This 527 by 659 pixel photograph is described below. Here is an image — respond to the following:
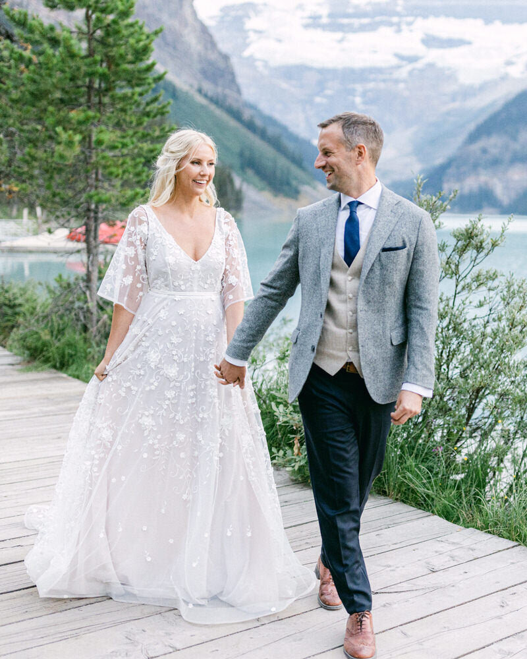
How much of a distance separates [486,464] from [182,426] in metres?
1.88

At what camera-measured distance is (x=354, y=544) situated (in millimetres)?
2049

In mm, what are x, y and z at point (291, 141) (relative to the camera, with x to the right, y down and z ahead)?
(1652, -11100, 37688)

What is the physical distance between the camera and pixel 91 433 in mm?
2480

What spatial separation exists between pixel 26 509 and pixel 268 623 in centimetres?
161

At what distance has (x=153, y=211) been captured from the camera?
99.0 inches

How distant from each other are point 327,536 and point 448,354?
1.92m

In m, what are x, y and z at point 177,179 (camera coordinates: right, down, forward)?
(-0.34, -0.59, 2.51)

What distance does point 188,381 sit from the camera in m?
2.46

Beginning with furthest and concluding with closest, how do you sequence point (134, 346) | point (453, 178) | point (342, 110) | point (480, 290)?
point (453, 178), point (480, 290), point (134, 346), point (342, 110)

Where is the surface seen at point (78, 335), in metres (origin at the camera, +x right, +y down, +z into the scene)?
(-2.05, 0.07, 7.07)

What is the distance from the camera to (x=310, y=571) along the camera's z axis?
101 inches

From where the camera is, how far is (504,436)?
11.7 ft

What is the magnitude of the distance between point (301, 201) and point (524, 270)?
25.7m

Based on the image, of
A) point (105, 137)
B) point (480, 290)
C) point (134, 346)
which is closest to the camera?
point (134, 346)

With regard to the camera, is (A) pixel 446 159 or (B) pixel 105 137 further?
(A) pixel 446 159

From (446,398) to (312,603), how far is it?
1.71 meters

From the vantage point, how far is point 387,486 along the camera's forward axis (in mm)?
3531

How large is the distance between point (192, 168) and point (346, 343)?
952 mm

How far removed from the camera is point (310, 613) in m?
2.32

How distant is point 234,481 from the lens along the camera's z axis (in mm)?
2441

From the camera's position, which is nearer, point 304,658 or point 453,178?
point 304,658

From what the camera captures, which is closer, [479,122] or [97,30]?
[97,30]
